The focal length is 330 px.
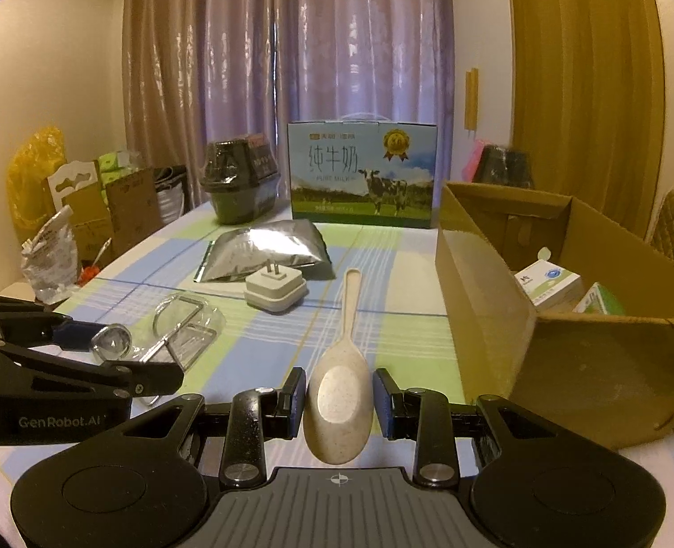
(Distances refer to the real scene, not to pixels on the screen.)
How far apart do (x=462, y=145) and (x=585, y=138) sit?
59.7 cm

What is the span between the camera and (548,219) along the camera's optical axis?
0.41 meters

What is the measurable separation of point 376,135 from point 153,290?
43.4cm

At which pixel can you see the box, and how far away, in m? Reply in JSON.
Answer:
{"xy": [487, 309], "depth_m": 0.208}

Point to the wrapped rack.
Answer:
[184,327]

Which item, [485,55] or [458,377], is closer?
[458,377]

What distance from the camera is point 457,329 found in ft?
0.99

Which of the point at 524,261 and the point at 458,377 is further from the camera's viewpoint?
the point at 524,261

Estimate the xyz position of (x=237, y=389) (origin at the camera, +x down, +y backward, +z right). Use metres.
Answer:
(0.098, -0.264, -0.085)

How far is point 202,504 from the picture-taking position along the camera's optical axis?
0.04m

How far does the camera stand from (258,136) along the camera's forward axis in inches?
24.98

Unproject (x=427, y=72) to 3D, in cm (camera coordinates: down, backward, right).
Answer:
(-87.5, -122.3, 38.5)

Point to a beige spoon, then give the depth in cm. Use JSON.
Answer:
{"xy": [340, 391], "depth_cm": 12.4}

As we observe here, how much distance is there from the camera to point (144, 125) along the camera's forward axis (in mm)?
1571

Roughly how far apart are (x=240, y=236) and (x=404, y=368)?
0.928ft

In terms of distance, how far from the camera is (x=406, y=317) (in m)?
0.36

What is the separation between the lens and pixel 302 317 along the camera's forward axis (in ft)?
1.20

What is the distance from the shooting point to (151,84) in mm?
1446

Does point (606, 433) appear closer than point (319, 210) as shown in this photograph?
Yes

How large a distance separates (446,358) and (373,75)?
1.38 meters
